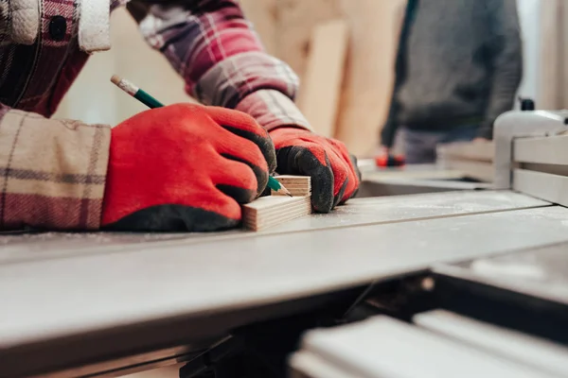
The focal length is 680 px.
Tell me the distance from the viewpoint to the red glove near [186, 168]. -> about 46.6 centimetres
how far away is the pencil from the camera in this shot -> about 55.4 centimetres
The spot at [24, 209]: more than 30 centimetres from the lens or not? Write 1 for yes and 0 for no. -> 1
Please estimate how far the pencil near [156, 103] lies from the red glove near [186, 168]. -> about 11.0 centimetres
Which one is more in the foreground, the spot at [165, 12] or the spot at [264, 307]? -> the spot at [264, 307]
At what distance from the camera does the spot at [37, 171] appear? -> about 46.5 centimetres
